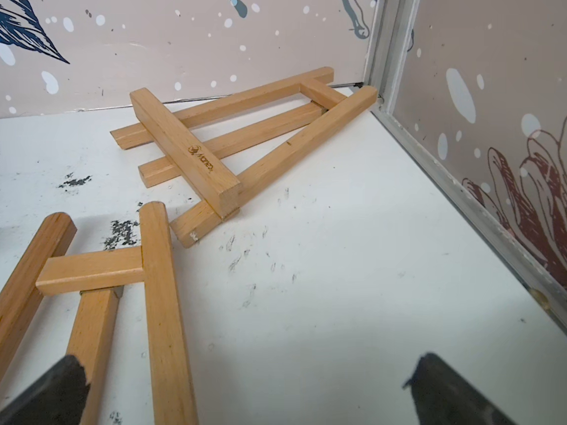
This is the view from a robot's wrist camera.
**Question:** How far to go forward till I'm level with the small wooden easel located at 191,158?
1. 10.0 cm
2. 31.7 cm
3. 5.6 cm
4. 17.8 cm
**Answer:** 4. 17.8 cm

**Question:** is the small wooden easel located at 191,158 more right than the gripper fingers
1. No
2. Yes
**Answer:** 1. No

